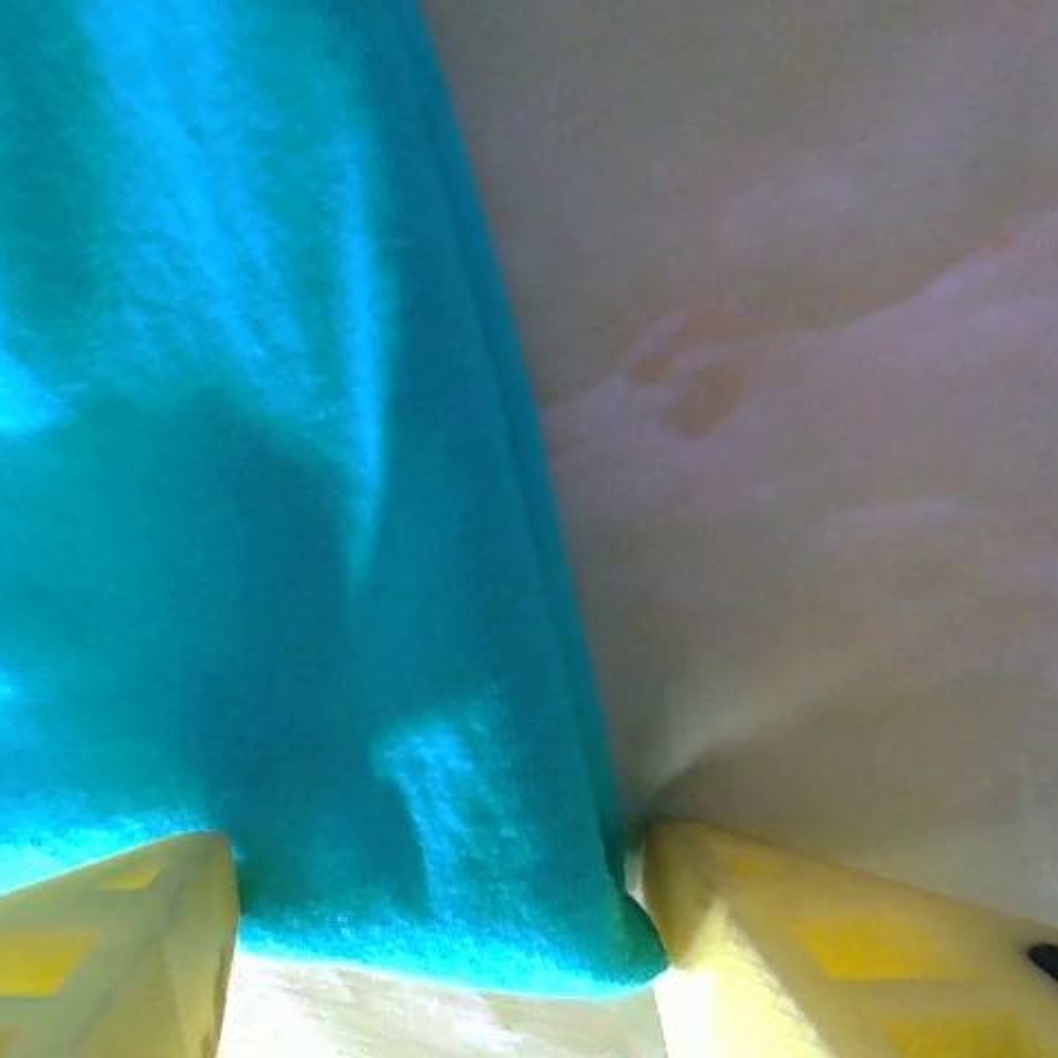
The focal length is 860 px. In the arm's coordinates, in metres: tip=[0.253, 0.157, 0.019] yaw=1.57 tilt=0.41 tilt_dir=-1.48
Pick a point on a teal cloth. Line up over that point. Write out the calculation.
Teal cloth: pixel (135, 527)
Going straight down, the gripper lands at: (439, 866)
Offset right in the picture ≈ -0.032 m
Offset up in the picture ≈ 0.037 m
Picture right, in the arm's axes = (cos(yaw), sin(yaw)) = (cos(1.57), sin(1.57)) = (0.001, 1.000)
Picture up, in the arm's axes = (-sin(yaw), cos(yaw)) = (-1.000, 0.001)
Move = offset right × picture right + offset up × picture up = -0.032 × (0.001, 1.000) + 0.037 × (-1.000, 0.001) = (-0.037, -0.032) m
Target = tip + move = (0.253, 0.157) + (-0.037, -0.032) = (0.216, 0.125) m
Length of the move = √((-0.037)² + (-0.032)²) = 0.049 m
Already lined up (within 0.02 m)? 0.049 ≥ 0.02, so no
